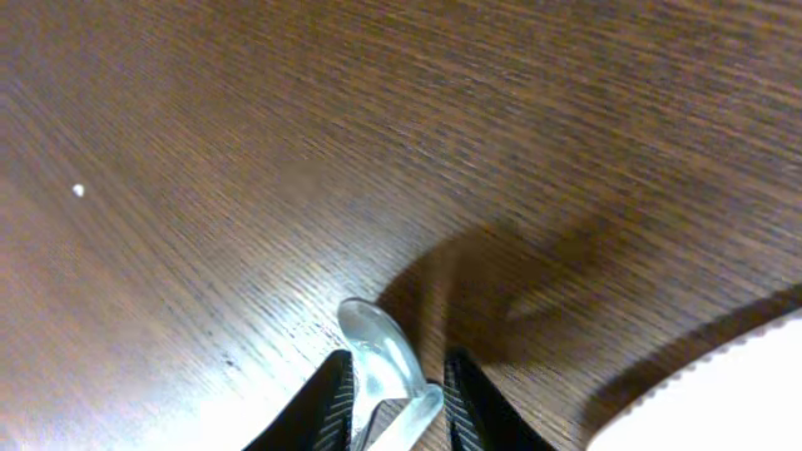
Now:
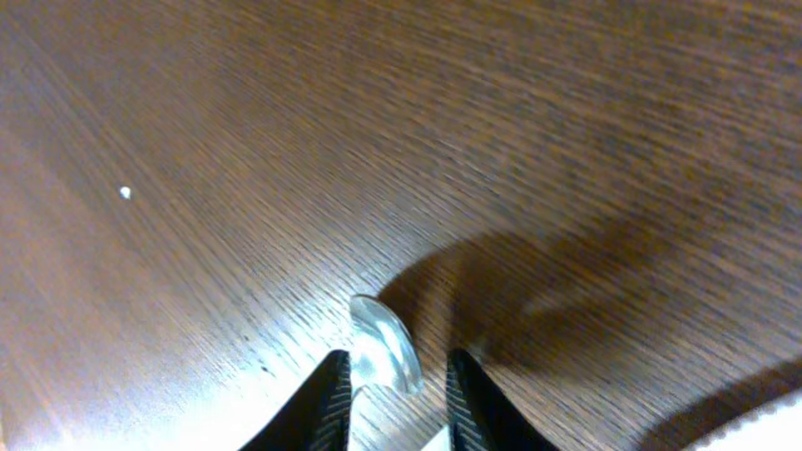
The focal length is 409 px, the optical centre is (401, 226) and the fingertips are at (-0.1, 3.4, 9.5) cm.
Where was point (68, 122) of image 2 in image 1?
[12, 116]
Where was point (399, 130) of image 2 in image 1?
[351, 118]
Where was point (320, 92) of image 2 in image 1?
[273, 82]
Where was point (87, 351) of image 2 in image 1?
[43, 357]
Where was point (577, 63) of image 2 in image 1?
[516, 49]
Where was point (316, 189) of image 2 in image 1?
[274, 180]
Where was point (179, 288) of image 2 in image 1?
[140, 287]
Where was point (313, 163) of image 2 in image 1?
[270, 154]
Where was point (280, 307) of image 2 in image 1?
[244, 301]
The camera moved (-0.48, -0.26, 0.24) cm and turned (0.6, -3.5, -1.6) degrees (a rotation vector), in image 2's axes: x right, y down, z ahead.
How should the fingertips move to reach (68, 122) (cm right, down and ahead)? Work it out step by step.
Same point in image 1: (12, 116)
Lens distortion: small
With the camera's turn undone = (12, 116) rotated by (-0.6, 3.5, 1.6) degrees = (61, 116)
Shift in x = 61 - 68 = -7 px, too small to triangulate
Estimated depth ≈ 20.0 cm
Right of the camera ≈ -16.6 cm
Down from the camera ≈ -5.2 cm
Offset = (right, down, depth) - fingertips = (-16.6, -5.2, 20.0) - (-0.1, 3.4, 9.5) = (-16.5, -8.6, 10.5) cm
Would the fingertips close on that exact spot? no
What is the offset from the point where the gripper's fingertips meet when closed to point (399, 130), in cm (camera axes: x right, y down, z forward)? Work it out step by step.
Same point in image 1: (351, 118)
Lens distortion: small
With the camera's turn undone = (351, 118) rotated by (-0.6, 3.5, 1.6) degrees = (379, 122)
Shift in x = 379 - 399 = -20 px
Pixels from centre = 379 - 401 = -22 px
Depth = (focal length * move right - pixels from centre * move ahead) / shift = (409 * (-0.48) - (-22) * 0.24) / (-20) = (-196.32 - (-5.28)) / (-20) = -191.04 / (-20) = 9.6 cm
Right of the camera = (x - centre x) * depth / focal length = (399 - 401) * 9.6 / 409 = 0.0 cm
Down from the camera = (y - centre y) * depth / focal length = (130 - 226) * 9.6 / 409 = -2.3 cm
Offset = (right, down, depth) - fingertips = (0.0, -2.3, 9.6) - (-0.1, 3.4, 9.5) = (0.1, -5.7, 0.1) cm
Would the fingertips close on that exact spot? no
